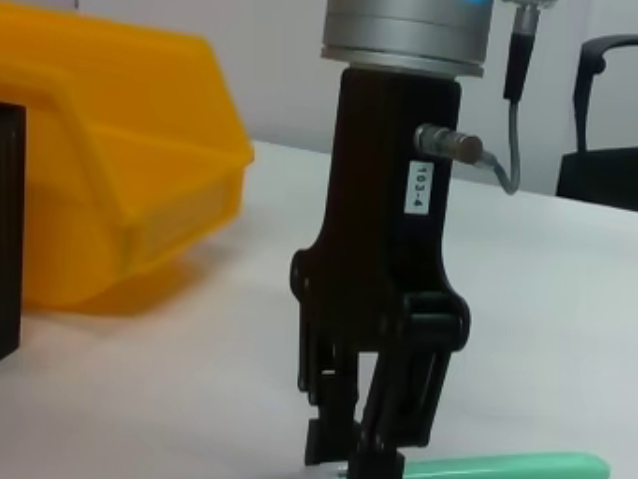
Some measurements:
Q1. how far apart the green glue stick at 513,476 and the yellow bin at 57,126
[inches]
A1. Close to 9.6 inches.

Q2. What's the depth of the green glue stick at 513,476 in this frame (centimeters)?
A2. About 43.3 centimeters.

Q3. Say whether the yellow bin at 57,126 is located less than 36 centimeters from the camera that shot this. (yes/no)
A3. no

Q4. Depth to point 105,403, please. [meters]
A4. 0.472 meters, roughly.

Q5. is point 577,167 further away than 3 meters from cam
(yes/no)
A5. no

